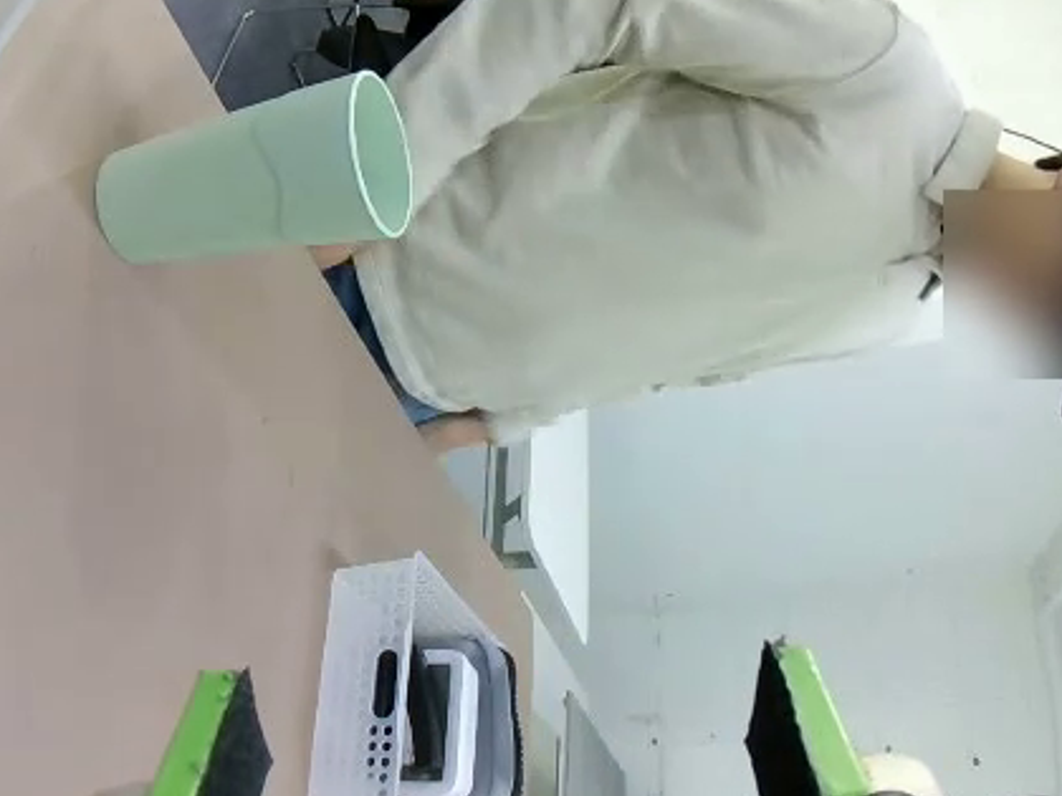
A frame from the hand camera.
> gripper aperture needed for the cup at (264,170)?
About 73 mm
